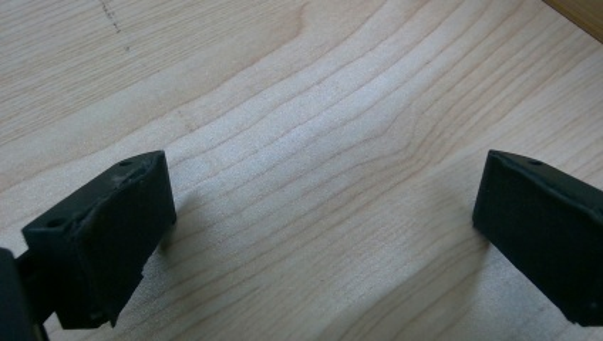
Now find how far the point at x=209, y=49 is from the point at x=171, y=236. (Unit: inches) Reply in plain English. -> Best guess: 2.9 inches.
How far away does the point at x=384, y=50 sit from the point where this was shot, in inches? Reply in plain English. -> Close to 4.7 inches.
Give the 3D distance separating the point at x=199, y=83 and the point at x=272, y=326. (Unit: inches) Reply in plain English. -> 3.4 inches
Along the viewing direction, how far away is the point at x=516, y=138, in inches? Reply in plain English. -> Around 4.2 inches.
